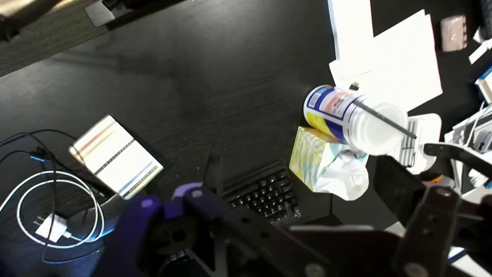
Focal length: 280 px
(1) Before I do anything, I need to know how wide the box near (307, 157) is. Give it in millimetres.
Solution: 110 mm.
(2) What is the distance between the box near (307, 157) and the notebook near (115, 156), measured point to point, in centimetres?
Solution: 40.4 cm.
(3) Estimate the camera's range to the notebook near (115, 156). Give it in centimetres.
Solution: 56.3 cm.
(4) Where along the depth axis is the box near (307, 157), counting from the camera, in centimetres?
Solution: 62.9 cm.
